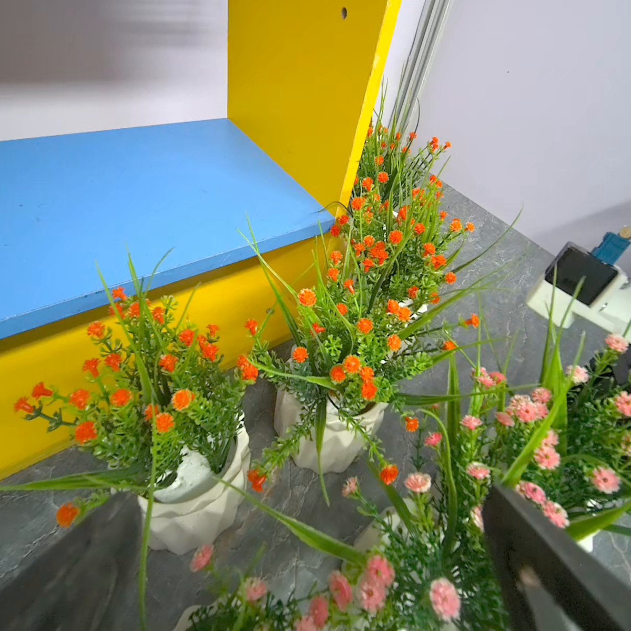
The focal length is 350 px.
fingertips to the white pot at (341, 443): 18.7 cm
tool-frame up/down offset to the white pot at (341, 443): 12.2 cm down
